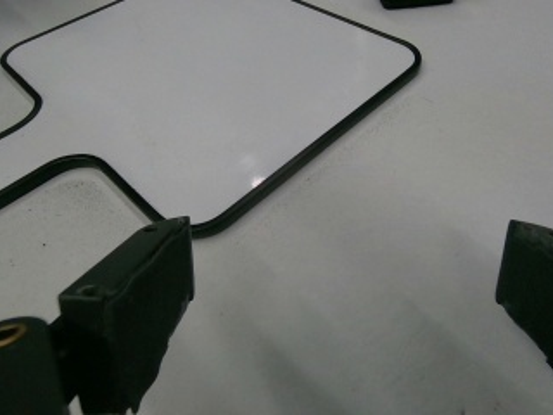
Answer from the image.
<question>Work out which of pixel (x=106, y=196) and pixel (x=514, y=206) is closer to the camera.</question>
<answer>pixel (x=514, y=206)</answer>
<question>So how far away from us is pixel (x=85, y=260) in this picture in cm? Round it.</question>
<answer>15 centimeters</answer>
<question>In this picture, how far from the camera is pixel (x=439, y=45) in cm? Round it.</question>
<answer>20 centimeters</answer>
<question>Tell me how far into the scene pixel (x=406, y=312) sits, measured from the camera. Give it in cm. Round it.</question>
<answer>12 centimeters</answer>
